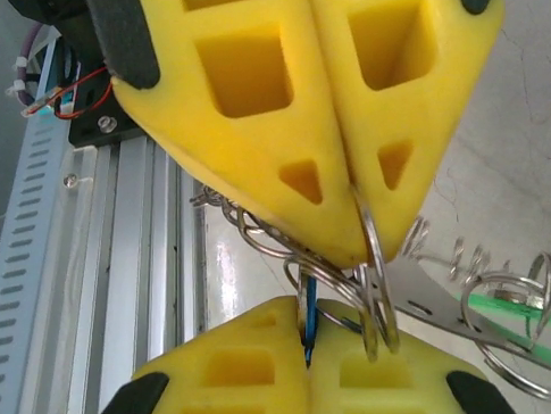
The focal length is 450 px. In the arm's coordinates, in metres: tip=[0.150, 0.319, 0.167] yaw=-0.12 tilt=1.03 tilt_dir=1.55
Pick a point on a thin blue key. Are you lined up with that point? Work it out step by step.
Thin blue key: pixel (308, 321)
Where the gripper would land if it went straight down: (307, 325)
Offset right in the image ≈ 0.002 m
Offset up in the image ≈ -0.003 m
Image right, in the arm's axes = (cos(yaw), sin(yaw)) = (cos(-0.12), sin(-0.12)) = (0.993, -0.120)
Image up, in the arm's axes = (-sin(yaw), cos(yaw)) = (0.120, 0.993)
Move = offset right * image right + offset up * image up = 0.002 * (0.993, -0.120) + (-0.003) * (0.120, 0.993) = (0.002, -0.003) m
Target = tip + move = (0.150, 0.319) + (0.002, -0.003) = (0.152, 0.316) m
Length of the move = sqrt(0.002^2 + (-0.003)^2) = 0.004 m
Lined up (within 0.02 m)? 0.004 < 0.02, so yes
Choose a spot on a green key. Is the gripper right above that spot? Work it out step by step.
Green key: pixel (493, 305)
Where the gripper would land if it went straight down: (307, 325)
Offset right in the image ≈ 0.071 m
Offset up in the image ≈ 0.037 m
Image right, in the arm's axes = (cos(yaw), sin(yaw)) = (cos(-0.12), sin(-0.12)) = (0.993, -0.120)
Image up, in the arm's axes = (-sin(yaw), cos(yaw)) = (0.120, 0.993)
Move = offset right * image right + offset up * image up = 0.071 * (0.993, -0.120) + 0.037 * (0.120, 0.993) = (0.075, 0.028) m
Target = tip + move = (0.150, 0.319) + (0.075, 0.028) = (0.225, 0.347) m
Length of the move = sqrt(0.075^2 + 0.028^2) = 0.080 m
Lined up (within 0.02 m)? 0.080 >= 0.02, so no
